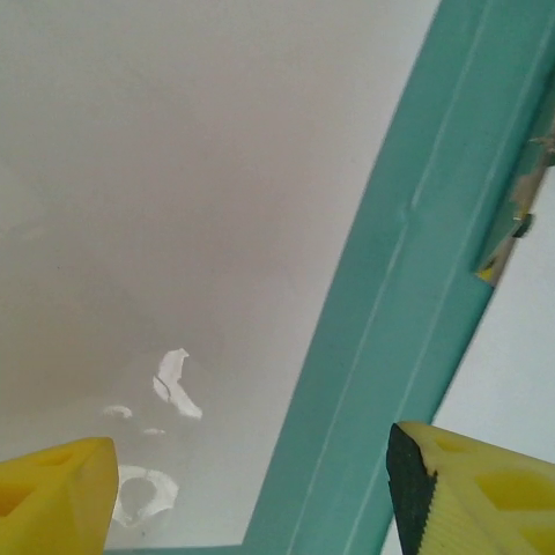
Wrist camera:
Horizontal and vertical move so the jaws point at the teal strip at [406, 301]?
0.046 metres to the right and 0.007 metres up in the end effector's frame.

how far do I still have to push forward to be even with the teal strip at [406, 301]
I'd say 0.051 metres.

